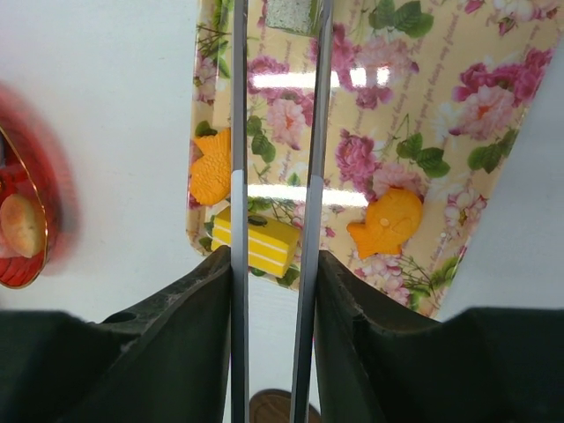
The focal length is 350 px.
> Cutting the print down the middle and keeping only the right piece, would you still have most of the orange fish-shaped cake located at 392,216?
yes
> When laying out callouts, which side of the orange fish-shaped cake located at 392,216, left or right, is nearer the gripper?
left
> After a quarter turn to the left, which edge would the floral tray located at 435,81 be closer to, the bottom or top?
top
